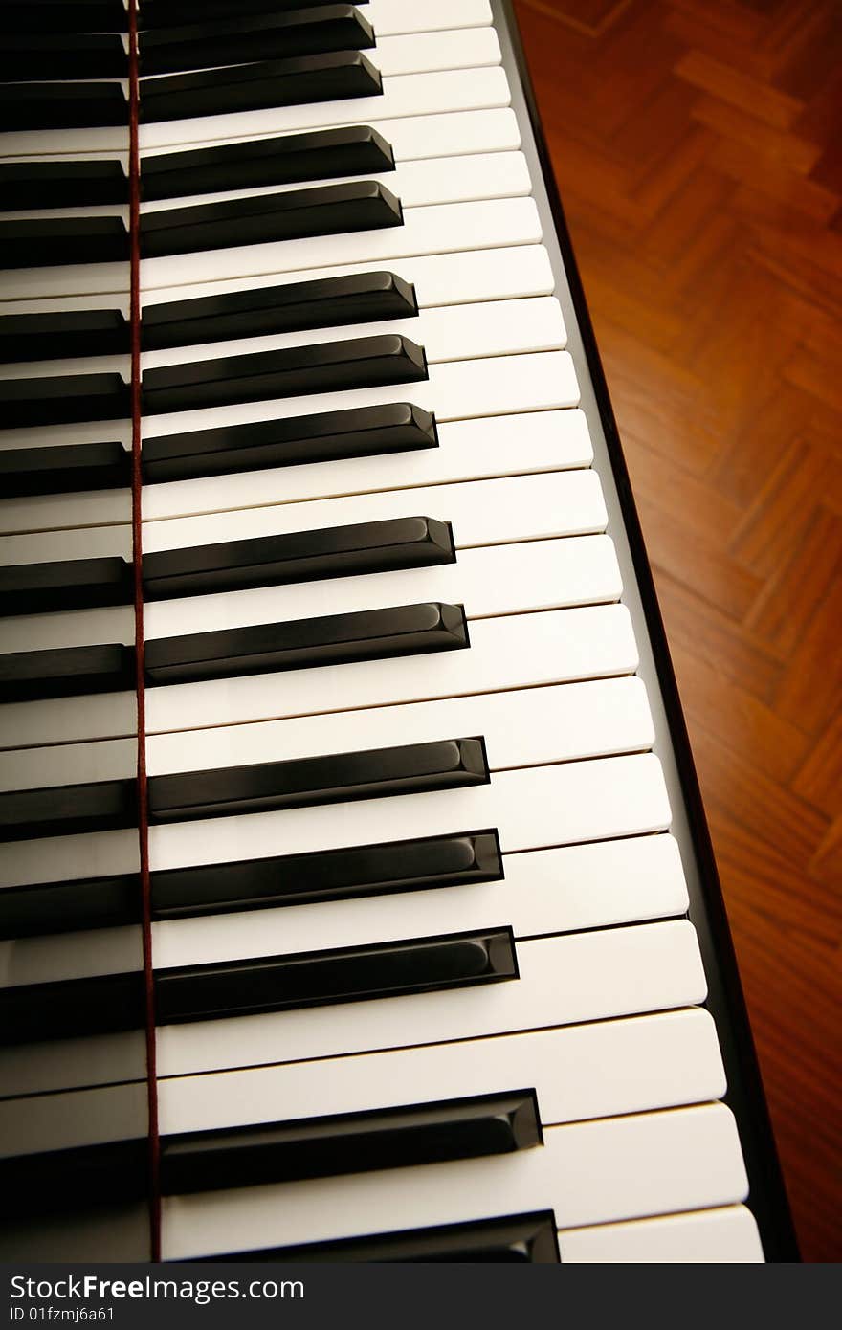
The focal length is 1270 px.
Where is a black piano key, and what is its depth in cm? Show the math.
Location: (347, 1144)
Edges: (161, 1168), (536, 1120)
Apparent size = √((536 − 161)² + (1168 − 1120)²) = 378 px
Real size ≈ 9.2 cm
Distance from the camera = focal length × real size ÷ apparent size = 1270 × 9.2 ÷ 378 = 30.9 cm
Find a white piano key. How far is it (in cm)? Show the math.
Location: (481, 1184)
Edges: (163, 1228), (737, 1152)
Apparent size = √((737 − 163)² + (1228 − 1152)²) = 579 px
Real size ≈ 14.2 cm
Distance from the camera = focal length × real size ÷ apparent size = 1270 × 14.2 ÷ 579 = 31.1 cm
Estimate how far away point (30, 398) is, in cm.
35.0
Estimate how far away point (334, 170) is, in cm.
39.0
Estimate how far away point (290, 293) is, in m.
0.375
